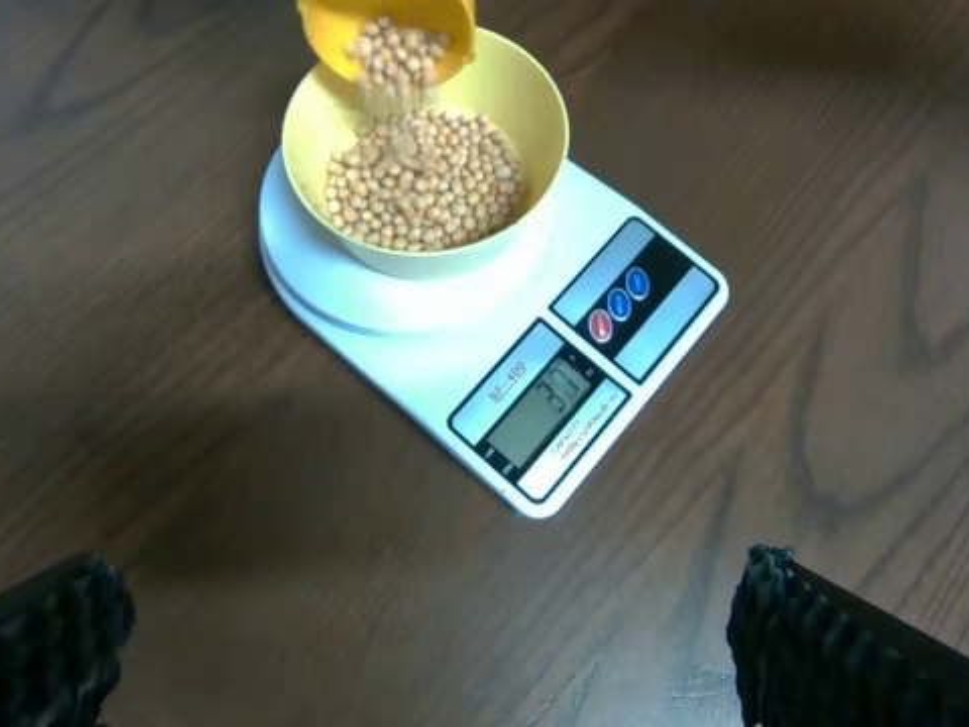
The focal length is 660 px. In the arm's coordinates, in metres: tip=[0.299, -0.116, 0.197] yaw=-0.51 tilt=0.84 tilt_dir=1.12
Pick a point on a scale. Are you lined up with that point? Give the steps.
Scale: at (521, 352)
Spot straight below the gripper: (461, 618)
Offset right in the image ≈ 0.028 m
Offset up in the image ≈ 0.113 m
Image right, in the arm's axes = (cos(yaw), sin(yaw)) = (cos(-0.51), sin(-0.51)) = (0.873, -0.488)
Image up, in the arm's axes = (-sin(yaw), cos(yaw)) = (0.488, 0.873)
Move = offset right × image right + offset up × image up = 0.028 × (0.873, -0.488) + 0.113 × (0.488, 0.873) = (0.080, 0.085) m
Goal = tip + move = (0.299, -0.116) + (0.080, 0.085) = (0.379, -0.031) m
Length of the move = √(0.080² + 0.085²) = 0.117 m
Lined up (within 0.02 m)? 0.117 ≥ 0.02, so no
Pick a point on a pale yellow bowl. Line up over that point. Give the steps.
Pale yellow bowl: at (503, 87)
Spot straight below the gripper: (461, 618)
Offset right in the image ≈ 0.022 m
Offset up in the image ≈ 0.223 m
Image right, in the arm's axes = (cos(yaw), sin(yaw)) = (cos(-0.51), sin(-0.51)) = (0.873, -0.488)
Image up, in the arm's axes = (-sin(yaw), cos(yaw)) = (0.488, 0.873)
Move = offset right × image right + offset up × image up = 0.022 × (0.873, -0.488) + 0.223 × (0.488, 0.873) = (0.128, 0.184) m
Goal = tip + move = (0.299, -0.116) + (0.128, 0.184) = (0.427, 0.068) m
Length of the move = √(0.128² + 0.184²) = 0.224 m
Lined up before moving (within 0.02 m)? 0.224 ≥ 0.02, so no
